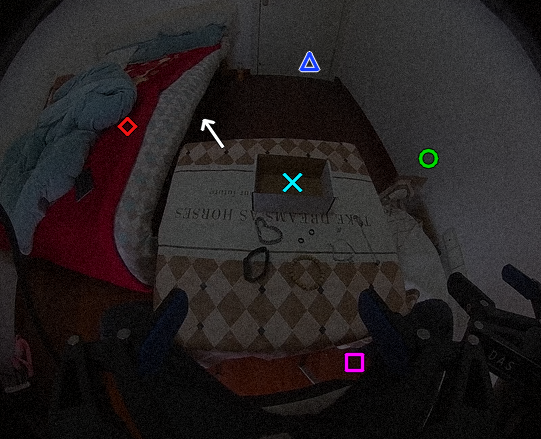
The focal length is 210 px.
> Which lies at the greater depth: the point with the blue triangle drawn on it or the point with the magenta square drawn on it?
I think the point with the blue triangle drawn on it.
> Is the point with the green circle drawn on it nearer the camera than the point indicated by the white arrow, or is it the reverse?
The point with the green circle drawn on it is closest.
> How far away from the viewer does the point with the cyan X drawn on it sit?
Roughly 53.0 centimetres.
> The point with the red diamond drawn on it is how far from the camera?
Depth: 55.4 centimetres.
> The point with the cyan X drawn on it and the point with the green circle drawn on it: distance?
Roughly 84.9 centimetres in a straight line.
